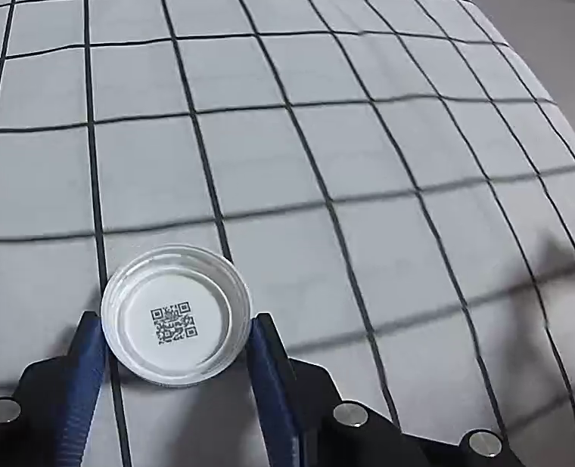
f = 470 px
Question: What's the camera depth reading for pixel (x=326, y=422), in inches?
Answer: 3.2

Question: what is distance of pixel (x=266, y=277) to the camera
(Unit: inches)
Answer: 5.6

Question: How much deeper does pixel (x=301, y=315) sit in the image than pixel (x=298, y=452), in inches?
Answer: 2.5

Question: Please determine how far apart pixel (x=420, y=392) and pixel (x=298, y=452) are. (Unit: inches)
Answer: 2.9

Question: Check which of pixel (x=420, y=392) and pixel (x=311, y=210) is farther from the camera.
Answer: pixel (x=311, y=210)

Question: Need depth of pixel (x=336, y=39) from the camera. (Unit: inches)
Answer: 8.3

Question: Estimate, in the real 3D scene, the distance from pixel (x=266, y=277) to pixel (x=326, y=422). (Unit: inches)
Answer: 2.6

Question: From pixel (x=336, y=39), how far is pixel (x=311, y=210), in inches?
Answer: 4.0

